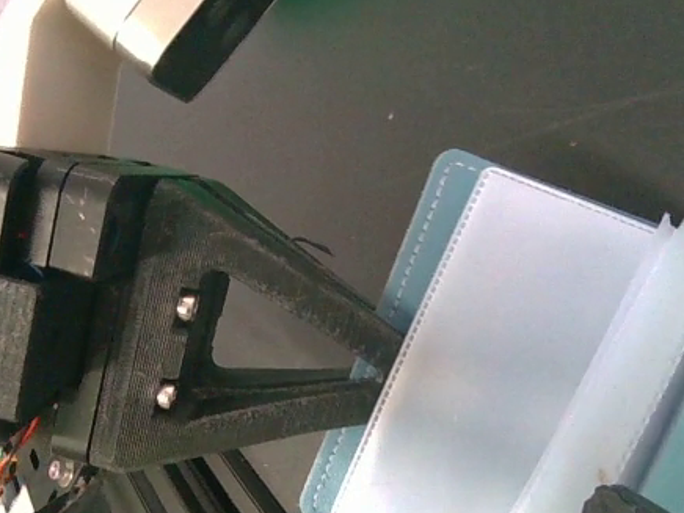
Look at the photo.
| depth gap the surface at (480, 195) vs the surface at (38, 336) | 32 millimeters |
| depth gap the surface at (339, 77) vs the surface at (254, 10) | 130 millimeters |
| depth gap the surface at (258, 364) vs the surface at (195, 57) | 116 millimeters |
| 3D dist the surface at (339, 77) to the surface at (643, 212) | 148 millimeters |
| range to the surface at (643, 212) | 165 millimeters |
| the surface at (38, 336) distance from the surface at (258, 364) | 143 millimeters |
